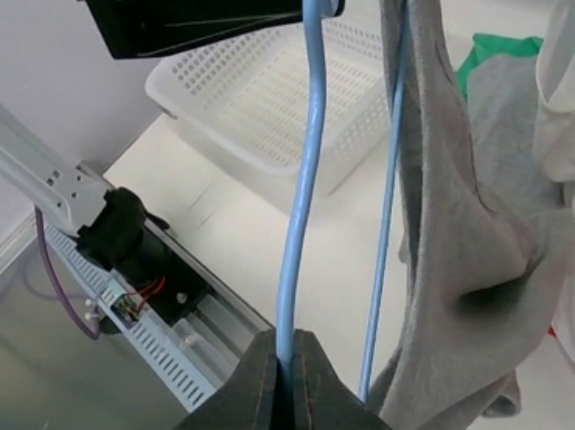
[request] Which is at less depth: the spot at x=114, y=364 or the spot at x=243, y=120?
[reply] The spot at x=114, y=364.
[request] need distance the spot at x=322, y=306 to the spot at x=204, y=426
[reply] 57.3 cm.
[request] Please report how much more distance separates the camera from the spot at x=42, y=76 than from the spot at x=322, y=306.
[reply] 25.0 cm.
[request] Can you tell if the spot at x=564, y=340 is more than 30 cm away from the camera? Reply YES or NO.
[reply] YES.
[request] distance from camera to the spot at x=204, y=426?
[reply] 8.5 cm.
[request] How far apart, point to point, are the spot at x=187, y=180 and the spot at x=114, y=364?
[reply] 27.6 cm.
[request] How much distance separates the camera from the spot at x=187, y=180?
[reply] 86.7 cm.
